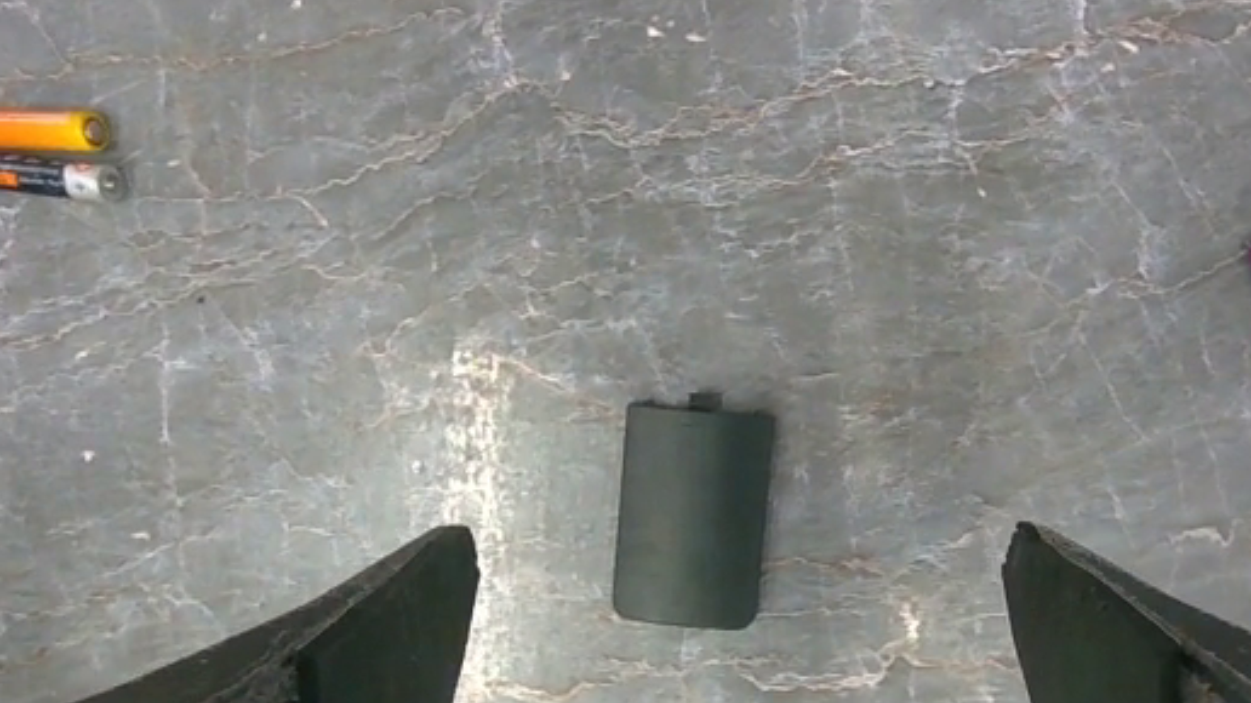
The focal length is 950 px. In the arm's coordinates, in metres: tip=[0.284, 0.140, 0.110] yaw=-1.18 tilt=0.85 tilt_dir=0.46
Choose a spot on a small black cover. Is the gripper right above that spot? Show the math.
Small black cover: at (697, 461)
Going straight down, the gripper lands at: (765, 491)
Error right in the image ≈ -0.017 m
Error up in the image ≈ 0.008 m
Image right, in the arm's axes = (cos(yaw), sin(yaw)) = (cos(-1.18), sin(-1.18)) = (0.381, -0.925)
Image up, in the arm's axes = (-sin(yaw), cos(yaw)) = (0.925, 0.381)
Move = error right × image right + error up × image up = -0.017 × (0.381, -0.925) + 0.008 × (0.925, 0.381) = (0.001, 0.019) m
Goal = tip + move = (0.284, 0.140) + (0.001, 0.019) = (0.285, 0.159) m
Length of the move = √(0.001² + 0.019²) = 0.019 m
Lined up (within 0.02 m)? 0.019 < 0.02, so yes
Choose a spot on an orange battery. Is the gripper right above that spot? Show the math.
Orange battery: at (18, 129)
Going straight down, the gripper lands at: (765, 491)
Error right in the image ≈ -0.192 m
Error up in the image ≈ 0.095 m
Image right, in the arm's axes = (cos(yaw), sin(yaw)) = (cos(-1.18), sin(-1.18)) = (0.381, -0.925)
Image up, in the arm's axes = (-sin(yaw), cos(yaw)) = (0.925, 0.381)
Move = error right × image right + error up × image up = -0.192 × (0.381, -0.925) + 0.095 × (0.925, 0.381) = (0.015, 0.214) m
Goal = tip + move = (0.284, 0.140) + (0.015, 0.214) = (0.299, 0.354) m
Length of the move = √(0.015² + 0.214²) = 0.215 m
Lined up (within 0.02 m)? 0.215 ≥ 0.02, so no
